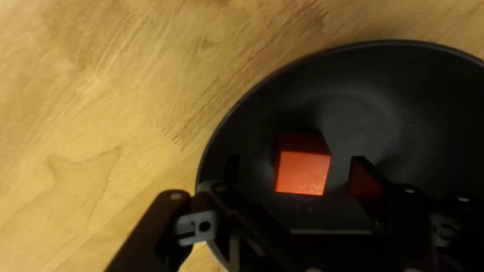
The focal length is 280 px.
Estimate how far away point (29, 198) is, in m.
0.239
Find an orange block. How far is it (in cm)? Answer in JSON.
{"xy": [303, 171], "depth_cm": 17.3}
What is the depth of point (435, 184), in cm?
18.9
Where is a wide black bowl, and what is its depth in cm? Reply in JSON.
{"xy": [363, 110], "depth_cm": 18.4}
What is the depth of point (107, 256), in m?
0.267
